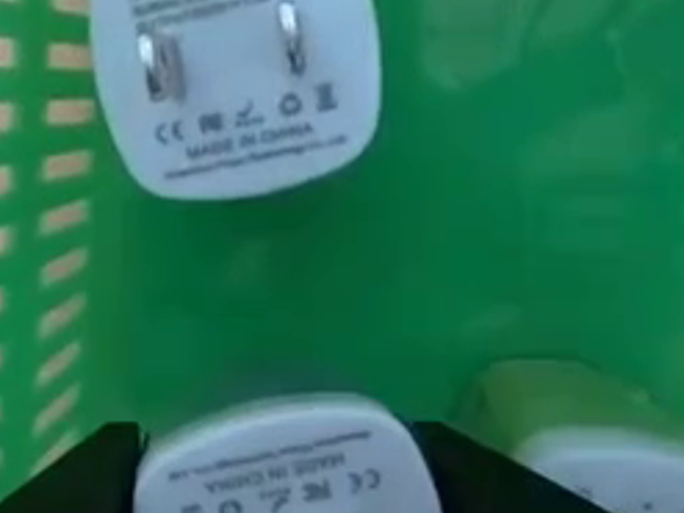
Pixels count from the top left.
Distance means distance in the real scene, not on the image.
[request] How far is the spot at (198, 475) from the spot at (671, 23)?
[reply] 91 millimetres
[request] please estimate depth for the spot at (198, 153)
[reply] 94 millimetres
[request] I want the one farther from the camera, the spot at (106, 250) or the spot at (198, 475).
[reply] The spot at (106, 250)
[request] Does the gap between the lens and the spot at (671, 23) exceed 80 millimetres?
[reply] Yes
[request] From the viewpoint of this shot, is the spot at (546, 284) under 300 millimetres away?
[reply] Yes
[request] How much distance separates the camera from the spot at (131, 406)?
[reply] 138 millimetres
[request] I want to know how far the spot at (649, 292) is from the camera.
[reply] 139 millimetres
